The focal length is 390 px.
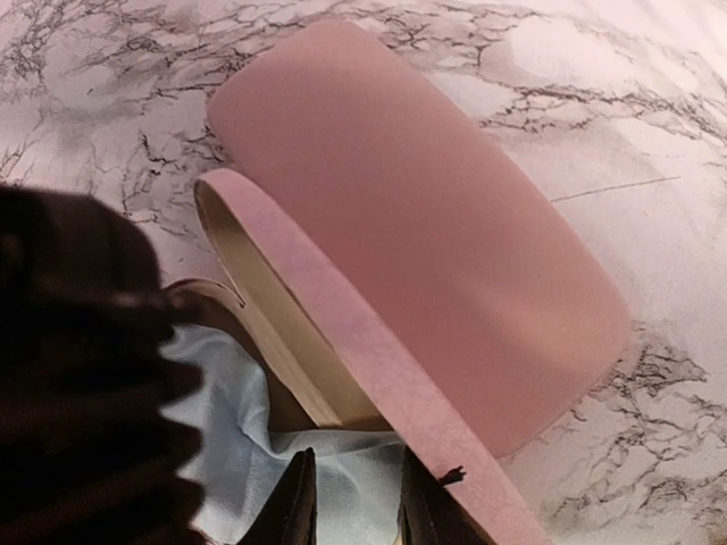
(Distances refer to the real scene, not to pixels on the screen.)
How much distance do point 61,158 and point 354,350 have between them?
8.96 inches

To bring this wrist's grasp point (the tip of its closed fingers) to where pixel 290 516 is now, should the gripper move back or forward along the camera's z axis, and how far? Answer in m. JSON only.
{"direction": "back", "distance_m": 0.029}

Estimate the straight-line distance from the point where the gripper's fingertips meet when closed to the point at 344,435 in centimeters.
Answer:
3.0

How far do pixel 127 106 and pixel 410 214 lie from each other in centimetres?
17.4

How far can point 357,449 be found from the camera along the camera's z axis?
0.392 ft

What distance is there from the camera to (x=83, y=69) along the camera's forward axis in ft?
0.652

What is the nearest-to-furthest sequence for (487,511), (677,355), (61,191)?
(487,511), (677,355), (61,191)

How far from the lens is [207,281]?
0.151 metres

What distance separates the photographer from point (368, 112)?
0.126 metres

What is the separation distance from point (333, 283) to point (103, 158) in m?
0.178

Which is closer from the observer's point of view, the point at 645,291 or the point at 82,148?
the point at 645,291

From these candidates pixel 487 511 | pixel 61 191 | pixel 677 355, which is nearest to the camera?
pixel 487 511

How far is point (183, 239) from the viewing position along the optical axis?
0.161 metres

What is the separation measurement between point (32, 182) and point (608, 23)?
0.349 m

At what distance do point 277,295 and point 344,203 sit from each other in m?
0.037

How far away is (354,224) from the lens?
0.121 meters

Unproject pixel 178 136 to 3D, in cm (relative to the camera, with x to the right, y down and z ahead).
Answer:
(-8.5, -6.5, 17.1)

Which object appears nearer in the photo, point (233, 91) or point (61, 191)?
point (233, 91)

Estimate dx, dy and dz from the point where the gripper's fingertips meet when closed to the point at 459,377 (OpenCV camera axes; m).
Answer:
(0.030, -0.020, 0.017)

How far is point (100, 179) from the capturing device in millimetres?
177

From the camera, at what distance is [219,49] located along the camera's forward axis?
0.175 metres

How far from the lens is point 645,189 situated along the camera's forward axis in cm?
13.0

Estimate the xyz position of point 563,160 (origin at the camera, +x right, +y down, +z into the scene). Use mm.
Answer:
(84, -44, 138)

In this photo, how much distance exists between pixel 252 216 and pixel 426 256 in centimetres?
5.6

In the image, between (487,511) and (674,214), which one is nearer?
(487,511)

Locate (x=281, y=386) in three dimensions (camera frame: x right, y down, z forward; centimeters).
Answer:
(-2.6, 4.2, 13.6)

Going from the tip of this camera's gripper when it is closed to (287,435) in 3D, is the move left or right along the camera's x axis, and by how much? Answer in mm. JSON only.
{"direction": "left", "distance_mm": 25}
